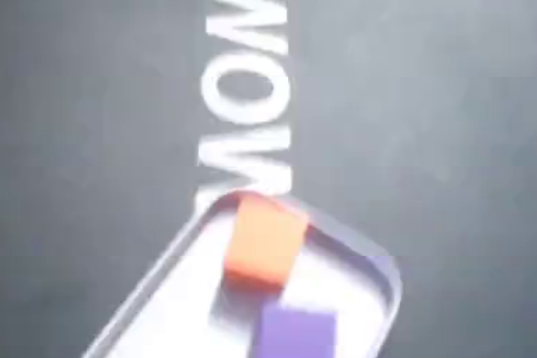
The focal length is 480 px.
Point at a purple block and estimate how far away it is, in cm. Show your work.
Pixel: (294, 343)
Opposite edges: (254, 342), (333, 351)
Apparent span = sqrt((333 - 254)^2 + (351 - 342)^2) = 80 px
True span: about 2.5 cm
Distance from the camera = focal length * true span / apparent span = 480 * 2.5 / 80 = 15.0 cm
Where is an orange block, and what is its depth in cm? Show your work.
Pixel: (269, 232)
Opposite edges: (255, 286), (276, 203)
Apparent span = sqrt((276 - 255)^2 + (286 - 203)^2) = 86 px
True span: about 2.9 cm
Distance from the camera = focal length * true span / apparent span = 480 * 2.9 / 86 = 16.2 cm
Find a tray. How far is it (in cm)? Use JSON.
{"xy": [174, 344], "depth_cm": 16.1}
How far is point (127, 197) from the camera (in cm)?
17.7
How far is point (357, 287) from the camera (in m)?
0.182
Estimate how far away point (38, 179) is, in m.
0.173
